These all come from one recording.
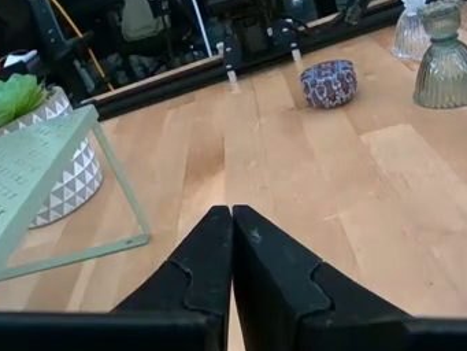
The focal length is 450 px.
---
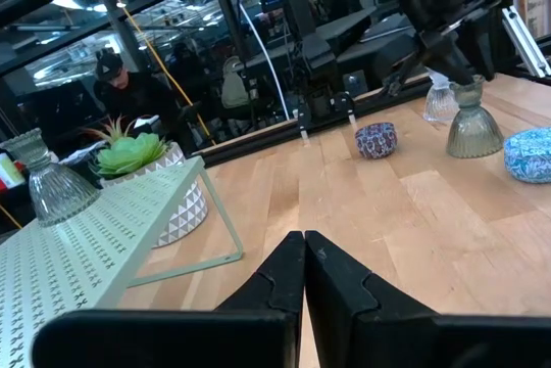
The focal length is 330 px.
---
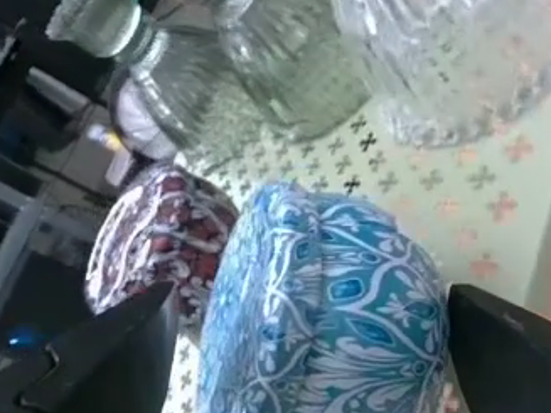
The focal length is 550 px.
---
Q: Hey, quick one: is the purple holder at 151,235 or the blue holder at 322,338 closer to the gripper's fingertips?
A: The blue holder
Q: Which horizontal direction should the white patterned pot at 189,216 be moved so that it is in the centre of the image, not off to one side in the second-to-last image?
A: Right
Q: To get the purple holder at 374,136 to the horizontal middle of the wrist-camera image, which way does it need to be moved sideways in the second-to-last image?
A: Left
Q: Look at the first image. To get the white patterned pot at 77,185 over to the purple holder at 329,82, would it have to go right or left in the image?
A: Right
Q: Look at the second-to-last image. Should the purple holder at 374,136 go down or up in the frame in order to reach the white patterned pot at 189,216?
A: Down
